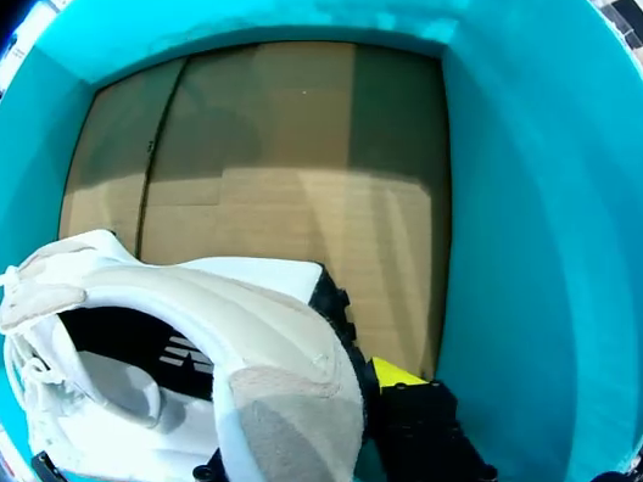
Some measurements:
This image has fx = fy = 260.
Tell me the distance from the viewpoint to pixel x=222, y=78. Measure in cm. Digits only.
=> 16.0
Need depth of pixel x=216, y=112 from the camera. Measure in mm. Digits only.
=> 158
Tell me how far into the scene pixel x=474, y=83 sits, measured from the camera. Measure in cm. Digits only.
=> 10.9
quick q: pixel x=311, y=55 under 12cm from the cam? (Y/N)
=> N
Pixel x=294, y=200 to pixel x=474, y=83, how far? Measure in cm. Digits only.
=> 12.8
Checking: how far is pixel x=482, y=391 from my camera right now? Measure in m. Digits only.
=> 0.086
